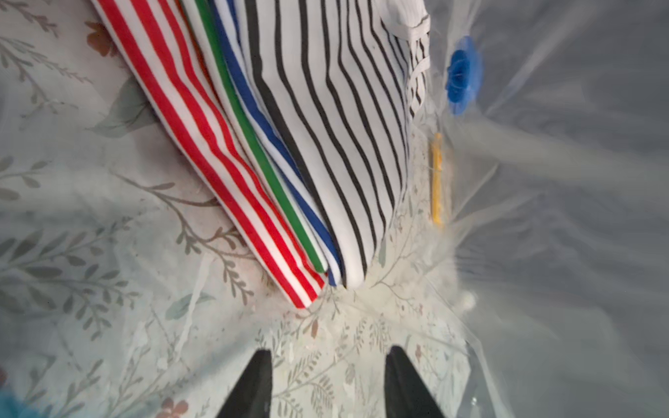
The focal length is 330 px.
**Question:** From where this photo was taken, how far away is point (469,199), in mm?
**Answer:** Approximately 625 mm.

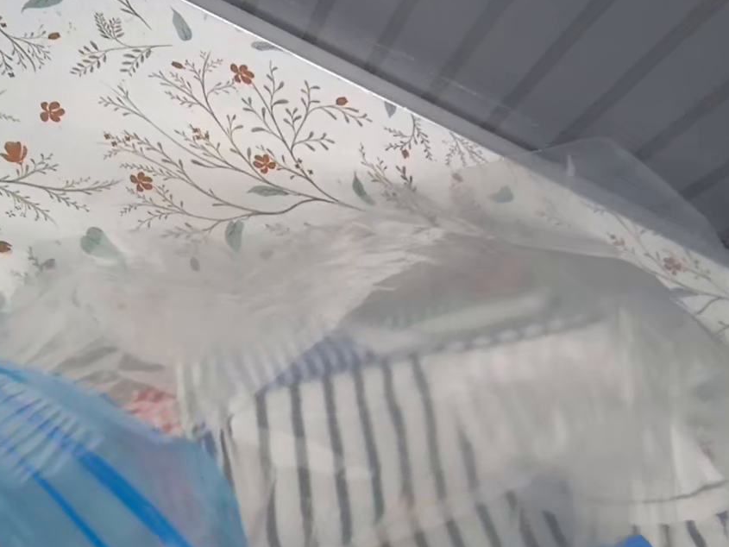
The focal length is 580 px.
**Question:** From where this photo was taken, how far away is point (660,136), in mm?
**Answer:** Approximately 551 mm.

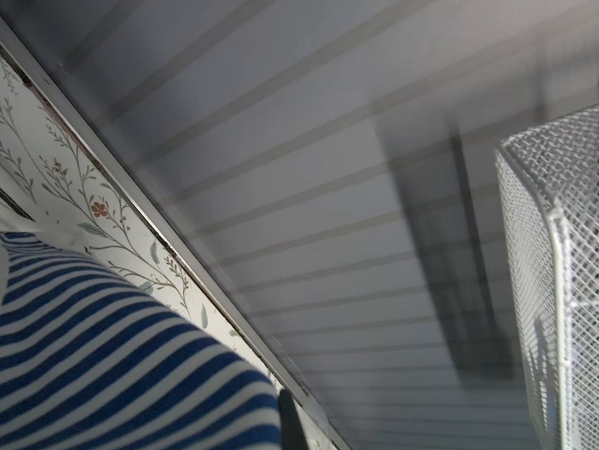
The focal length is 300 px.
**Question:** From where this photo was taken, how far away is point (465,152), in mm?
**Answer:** Approximately 296 mm.

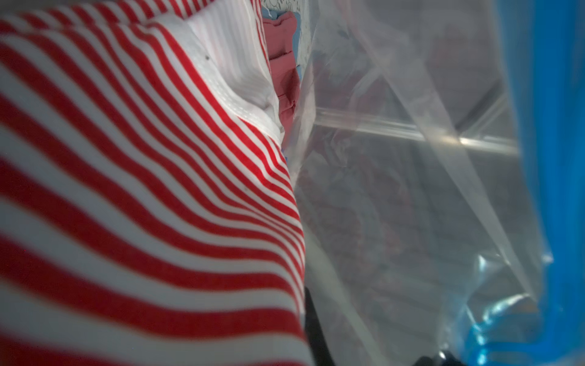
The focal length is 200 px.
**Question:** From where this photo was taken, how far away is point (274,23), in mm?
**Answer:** Approximately 264 mm.

